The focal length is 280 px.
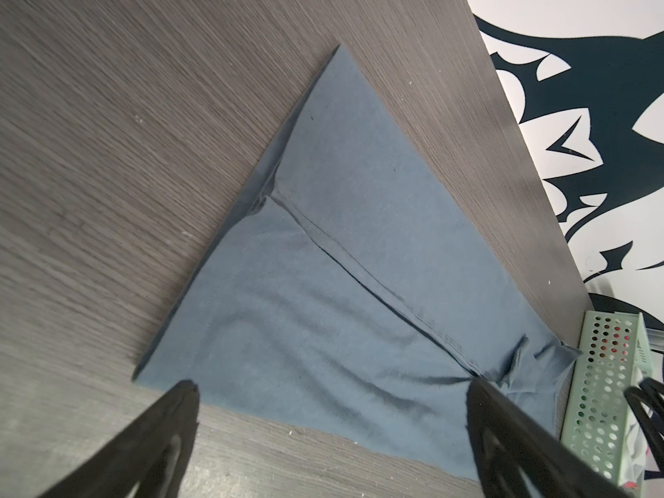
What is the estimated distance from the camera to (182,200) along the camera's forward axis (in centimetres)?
16.2

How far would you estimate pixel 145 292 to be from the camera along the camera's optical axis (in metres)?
0.154

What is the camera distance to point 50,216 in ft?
0.425

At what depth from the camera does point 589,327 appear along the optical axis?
0.602m

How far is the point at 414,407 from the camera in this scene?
0.287m

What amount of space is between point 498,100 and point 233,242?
0.401 metres

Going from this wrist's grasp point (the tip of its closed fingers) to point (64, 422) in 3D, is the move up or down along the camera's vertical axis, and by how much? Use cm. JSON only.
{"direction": "down", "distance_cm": 3.1}

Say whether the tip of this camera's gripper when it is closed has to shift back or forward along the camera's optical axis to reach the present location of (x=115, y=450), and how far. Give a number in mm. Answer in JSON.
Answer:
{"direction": "back", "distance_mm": 32}

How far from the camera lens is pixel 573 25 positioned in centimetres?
33.3

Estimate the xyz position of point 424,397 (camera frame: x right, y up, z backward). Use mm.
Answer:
(97, -145, -298)

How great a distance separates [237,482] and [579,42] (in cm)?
55.8

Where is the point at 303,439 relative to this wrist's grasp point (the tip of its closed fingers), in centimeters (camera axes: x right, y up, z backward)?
(-2.0, -8.8, -12.0)

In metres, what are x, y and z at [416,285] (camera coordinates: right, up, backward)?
(0.085, -0.034, -0.284)

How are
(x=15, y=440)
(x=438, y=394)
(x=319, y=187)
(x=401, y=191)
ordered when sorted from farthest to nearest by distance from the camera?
(x=438, y=394) → (x=401, y=191) → (x=319, y=187) → (x=15, y=440)

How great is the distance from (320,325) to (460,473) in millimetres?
278

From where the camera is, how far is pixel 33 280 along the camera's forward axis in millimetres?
128

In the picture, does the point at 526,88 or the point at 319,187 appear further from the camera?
the point at 526,88

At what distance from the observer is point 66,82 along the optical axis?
0.130 m

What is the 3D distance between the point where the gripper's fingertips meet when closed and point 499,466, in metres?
0.053

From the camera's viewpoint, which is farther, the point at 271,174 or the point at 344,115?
the point at 344,115

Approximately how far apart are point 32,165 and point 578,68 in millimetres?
555

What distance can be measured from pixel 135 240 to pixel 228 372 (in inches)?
3.66

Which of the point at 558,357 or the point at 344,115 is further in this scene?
the point at 558,357

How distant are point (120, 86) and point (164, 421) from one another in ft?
0.508

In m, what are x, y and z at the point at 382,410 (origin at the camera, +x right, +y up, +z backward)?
(0.045, -0.137, -0.259)

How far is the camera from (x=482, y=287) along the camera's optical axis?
1.185ft

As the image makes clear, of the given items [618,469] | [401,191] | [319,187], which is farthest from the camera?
[618,469]
